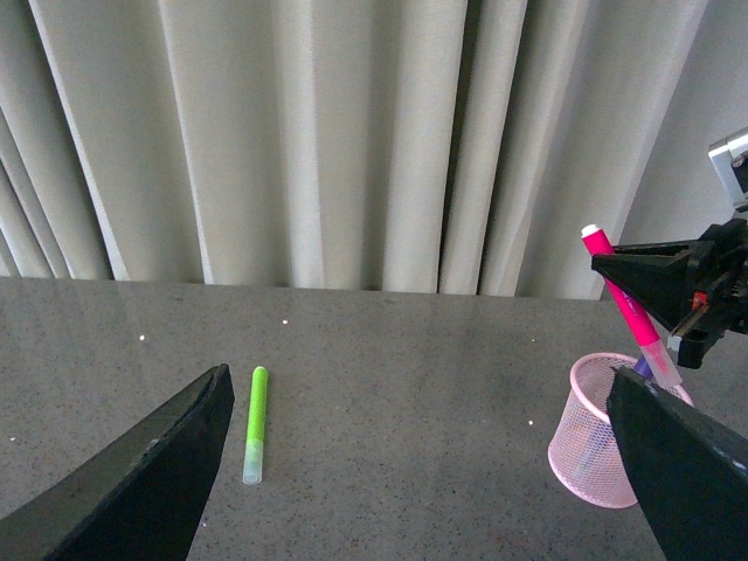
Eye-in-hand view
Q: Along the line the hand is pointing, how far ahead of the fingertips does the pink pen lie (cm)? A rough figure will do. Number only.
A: 21
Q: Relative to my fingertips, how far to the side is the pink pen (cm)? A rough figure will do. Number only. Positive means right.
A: 14
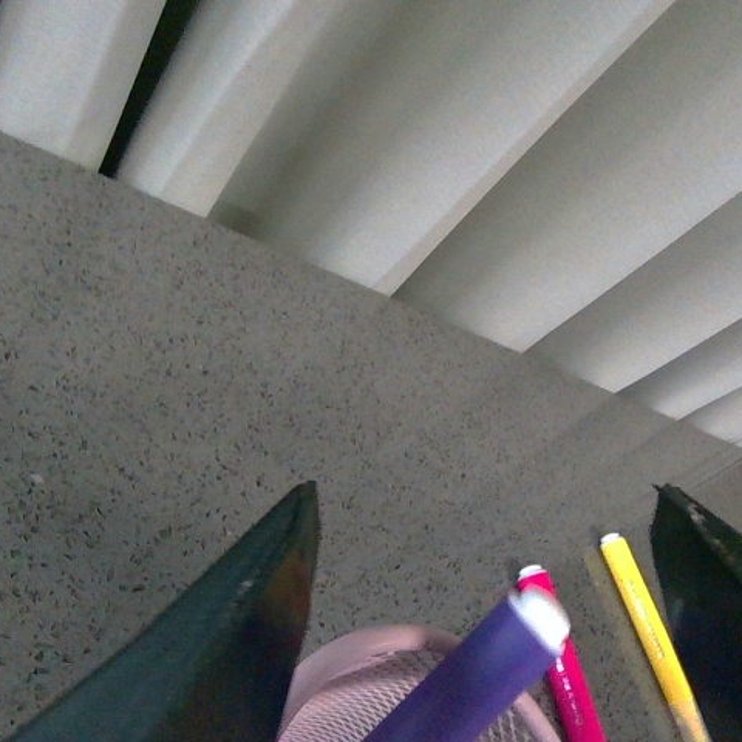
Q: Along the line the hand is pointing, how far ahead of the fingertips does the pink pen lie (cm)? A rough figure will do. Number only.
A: 10
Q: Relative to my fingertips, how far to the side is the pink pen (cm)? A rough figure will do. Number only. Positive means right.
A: 6
